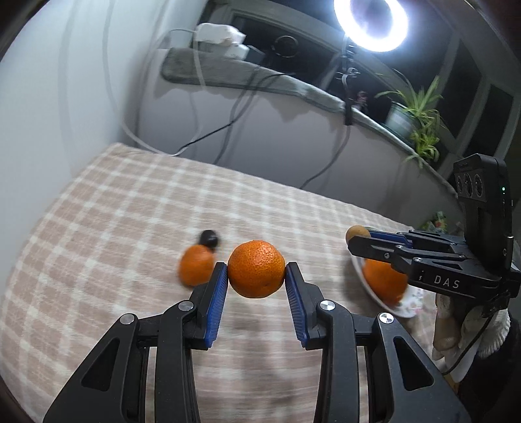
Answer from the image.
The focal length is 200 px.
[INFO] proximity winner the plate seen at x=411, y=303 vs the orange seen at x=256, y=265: The orange.
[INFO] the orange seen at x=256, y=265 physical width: 3.3 cm.
